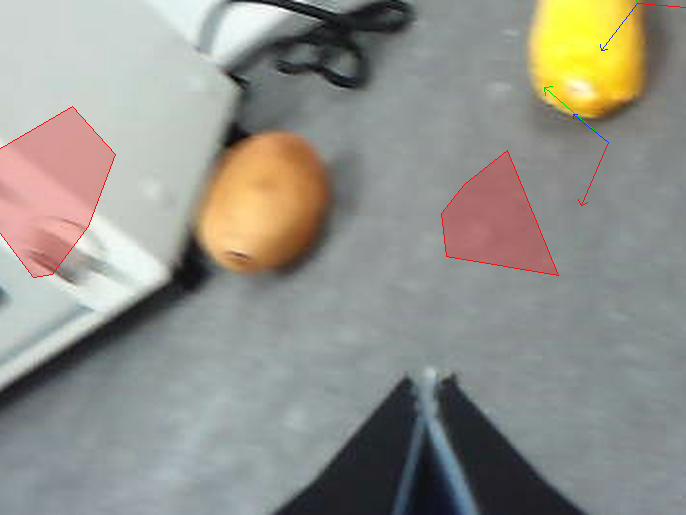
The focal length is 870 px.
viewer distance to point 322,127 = 23.5 inches.
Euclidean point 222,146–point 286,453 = 12.1 inches.
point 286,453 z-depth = 15.2 inches.
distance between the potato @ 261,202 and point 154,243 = 3.9 inches.
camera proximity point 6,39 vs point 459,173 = Point 459,173.
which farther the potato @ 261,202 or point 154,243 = Point 154,243.
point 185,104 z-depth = 24.0 inches.
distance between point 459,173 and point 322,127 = 7.2 inches.
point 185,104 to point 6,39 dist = 5.1 inches.
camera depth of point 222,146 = 25.1 inches.
